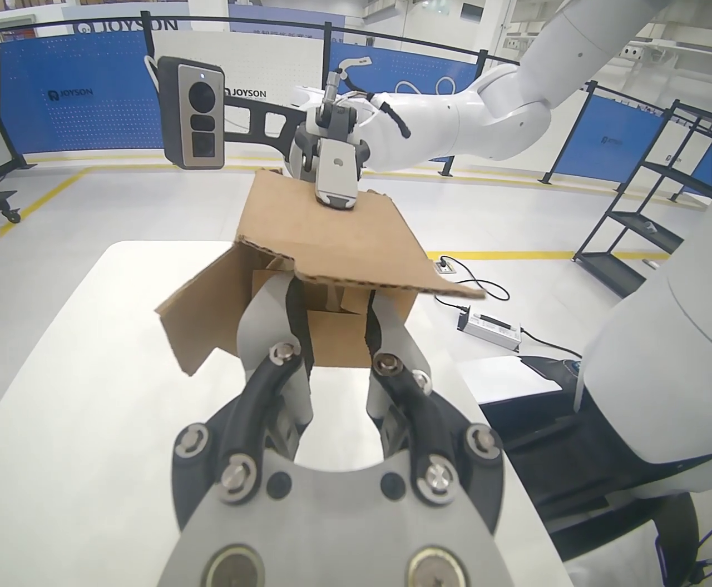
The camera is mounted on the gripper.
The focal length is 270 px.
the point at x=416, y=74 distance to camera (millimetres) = 2357
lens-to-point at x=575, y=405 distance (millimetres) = 607
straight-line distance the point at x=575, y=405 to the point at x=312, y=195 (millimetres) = 808
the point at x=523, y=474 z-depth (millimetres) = 567
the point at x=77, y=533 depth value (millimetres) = 205
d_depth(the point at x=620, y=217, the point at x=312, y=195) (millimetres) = 1453
